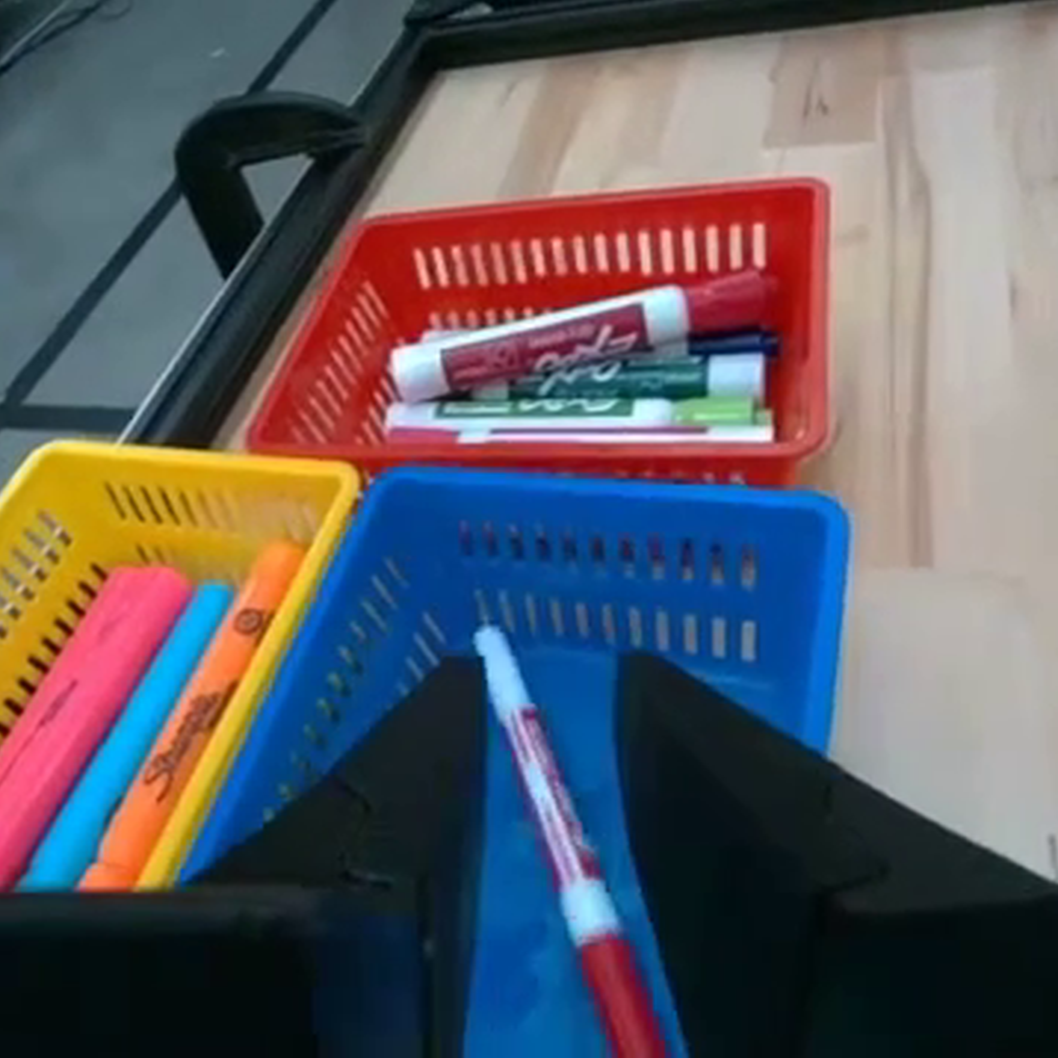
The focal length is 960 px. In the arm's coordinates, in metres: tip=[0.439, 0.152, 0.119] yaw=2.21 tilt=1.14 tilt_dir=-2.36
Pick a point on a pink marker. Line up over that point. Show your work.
Pink marker: at (625, 323)
Where the gripper would land: (706, 1036)
Error right in the image ≈ 0.012 m, after correcting for the viewing angle (in raw pixels, the point is left of the landing spot)
Error up in the image ≈ 0.189 m
Image right, in the arm's axes = (cos(yaw), sin(yaw)) = (cos(2.21), sin(2.21)) = (-0.597, 0.803)
Image up, in the arm's axes = (-sin(yaw), cos(yaw)) = (-0.803, -0.597)
Move = error right * image right + error up * image up = 0.012 * (-0.597, 0.803) + 0.189 * (-0.803, -0.597) = (-0.159, -0.103) m
New position = tip + move = (0.439, 0.152) + (-0.159, -0.103) = (0.280, 0.049) m
Distance to move = sqrt((-0.159)^2 + (-0.103)^2) = 0.189 m
Lined up before moving (within 0.02 m)? 0.189 >= 0.02, so no
